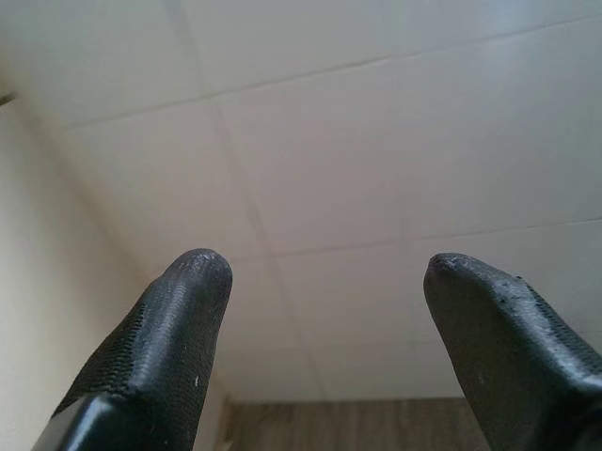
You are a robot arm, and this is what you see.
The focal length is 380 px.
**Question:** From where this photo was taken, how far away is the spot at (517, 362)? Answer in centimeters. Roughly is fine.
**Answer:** 6 centimeters

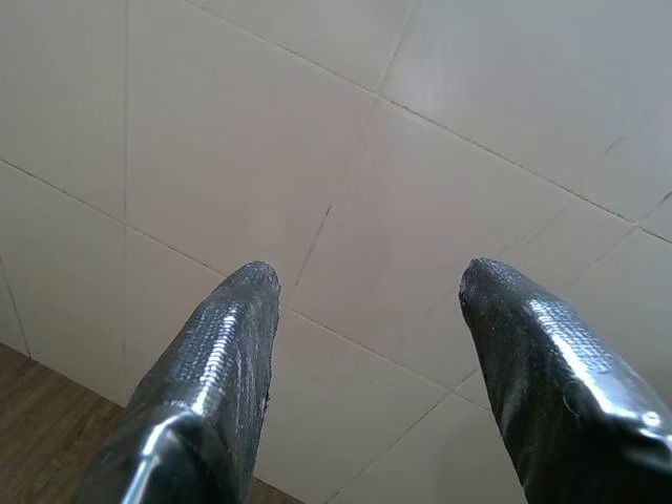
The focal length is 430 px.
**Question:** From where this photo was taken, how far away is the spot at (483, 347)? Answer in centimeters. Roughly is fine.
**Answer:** 9 centimeters

